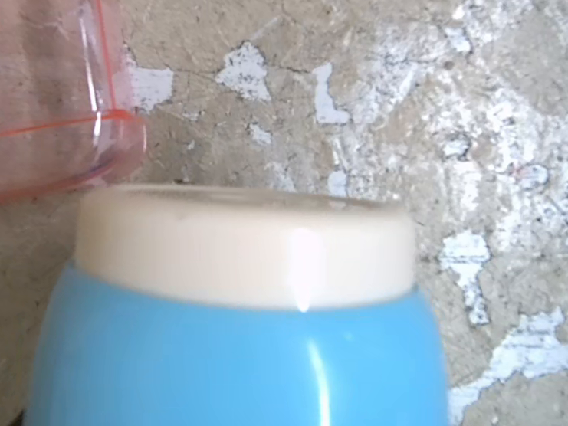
Tell me the distance from the viewpoint to the spot at pixel (517, 135). Answer in inches. Format: JSON
=> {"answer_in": 5.7}
Tell me the distance from the viewpoint to the spot at pixel (179, 88). Answer in inches. Format: JSON
=> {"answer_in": 5.2}
Tell me the distance from the viewpoint to the spot at pixel (491, 171). Answer in inches. Format: JSON
=> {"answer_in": 5.7}
Tell me the distance from the viewpoint to the spot at pixel (494, 153). Answer in inches. Format: JSON
=> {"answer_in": 5.7}
Tell me the distance from the viewpoint to the spot at pixel (241, 23). Answer in inches. Format: JSON
=> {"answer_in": 5.2}
